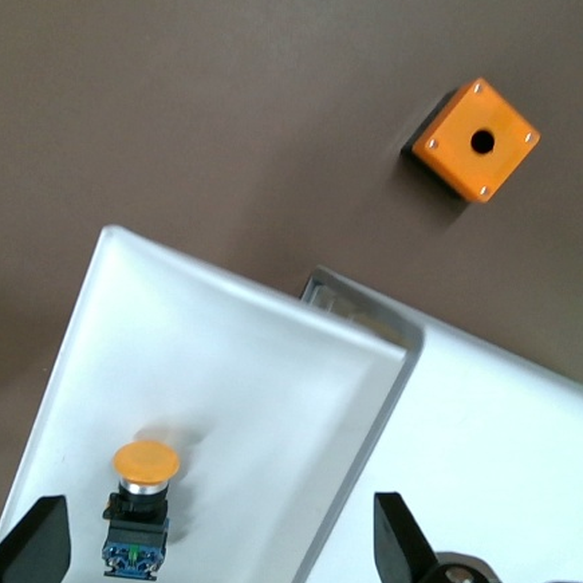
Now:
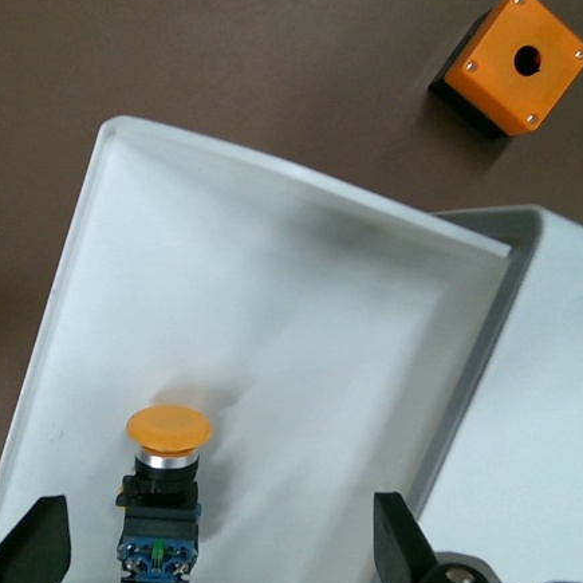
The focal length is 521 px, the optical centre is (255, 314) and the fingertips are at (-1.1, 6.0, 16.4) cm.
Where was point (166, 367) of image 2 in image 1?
[147, 412]
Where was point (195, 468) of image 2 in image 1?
[164, 493]
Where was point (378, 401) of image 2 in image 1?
[312, 445]
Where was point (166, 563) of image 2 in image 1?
[139, 563]
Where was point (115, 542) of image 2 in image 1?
[101, 544]
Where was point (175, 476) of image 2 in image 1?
[148, 499]
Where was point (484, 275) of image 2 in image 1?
[389, 367]
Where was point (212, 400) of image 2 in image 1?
[182, 437]
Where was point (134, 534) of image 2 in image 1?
[116, 540]
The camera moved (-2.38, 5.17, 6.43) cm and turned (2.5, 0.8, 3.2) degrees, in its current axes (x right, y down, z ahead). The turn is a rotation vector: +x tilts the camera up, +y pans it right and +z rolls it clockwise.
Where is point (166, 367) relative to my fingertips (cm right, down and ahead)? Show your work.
In image 1: (147, 412)
Lens distortion: small
With the camera's turn undone = (147, 412) rotated by (-2.5, -0.8, -3.2) degrees = (145, 442)
Parallax in y = 442 - 367 = 75 px
Pixels from centre = 442 - 314 = 128 px
Depth = (focal length * move down - pixels from centre * move ahead) / parallax = (521 * 5.17 - 128 * 6.43) / 75 = (2693.57 - 823.04) / 75 = 1870.53 / 75 = 24.9 cm
Right of the camera = (x - centre x) * depth / focal length = (166 - 255) * 24.9 / 521 = -4.3 cm
Down from the camera = (y - centre y) * depth / focal length = (367 - 314) * 24.9 / 521 = 2.5 cm
From the fingertips = (right, down, depth) - fingertips = (-4.3, 2.5, 24.9) - (-1.1, 6.0, 16.4) = (-3.2, -3.5, 8.5) cm
Would closing now pinch that exact spot? no
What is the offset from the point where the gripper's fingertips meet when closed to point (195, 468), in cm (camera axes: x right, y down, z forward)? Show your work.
In image 1: (164, 493)
Lens distortion: small
With the camera's turn undone = (164, 493) rotated by (-2.5, -0.8, -3.2) degrees = (166, 524)
Parallax in y = 524 - 468 = 56 px
Pixels from centre = 524 - 314 = 210 px
Depth = (focal length * move down - pixels from centre * move ahead) / parallax = (521 * 5.17 - 210 * 6.43) / 56 = (2693.57 - 1350.3) / 56 = 1343.27 / 56 = 24.0 cm
Right of the camera = (x - centre x) * depth / focal length = (195 - 255) * 24.0 / 521 = -2.8 cm
Down from the camera = (y - centre y) * depth / focal length = (468 - 314) * 24.0 / 521 = 7.1 cm
From the fingertips = (right, down, depth) - fingertips = (-2.8, 7.1, 24.0) - (-1.1, 6.0, 16.4) = (-1.7, 1.1, 7.6) cm
Would closing now pinch that exact spot? no
